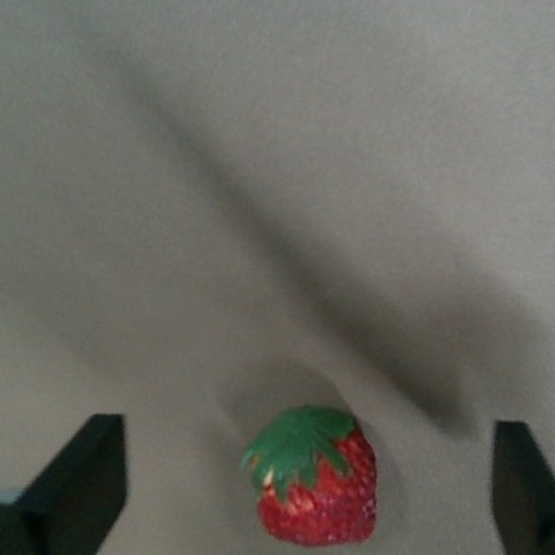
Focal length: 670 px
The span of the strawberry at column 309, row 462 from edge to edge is 1.2 in.
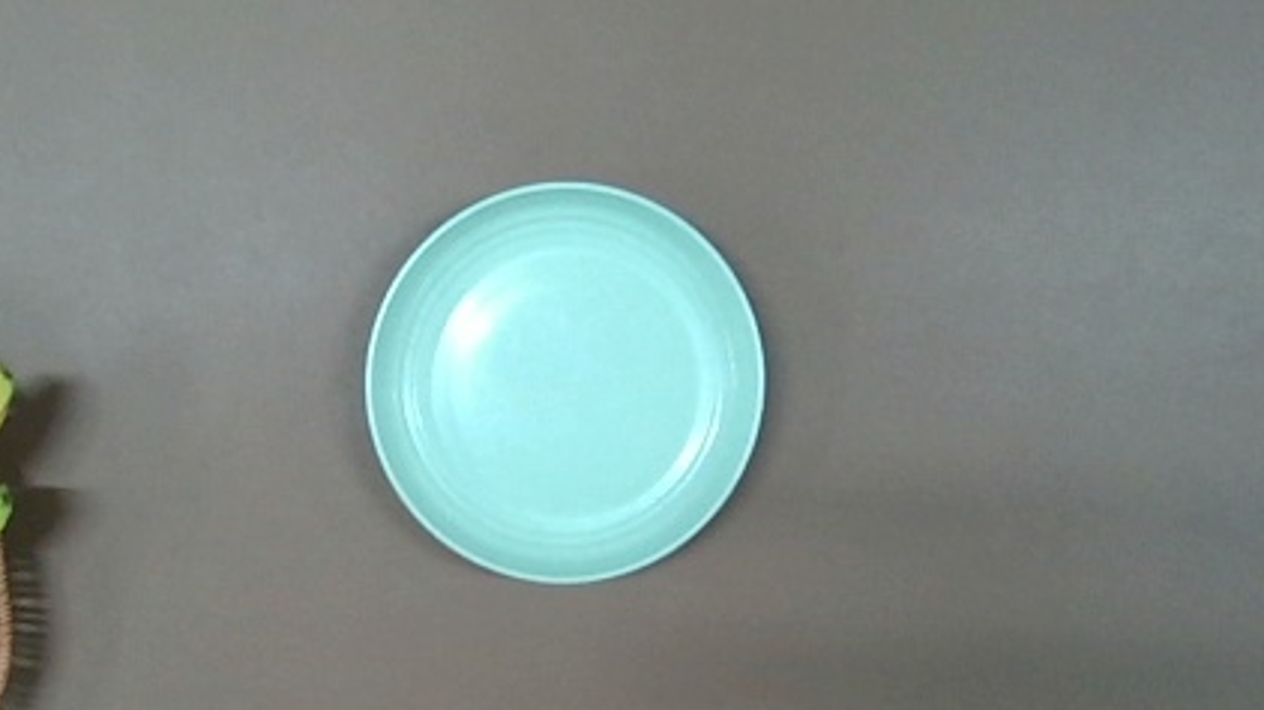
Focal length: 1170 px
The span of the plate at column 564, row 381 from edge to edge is 7.8 in.
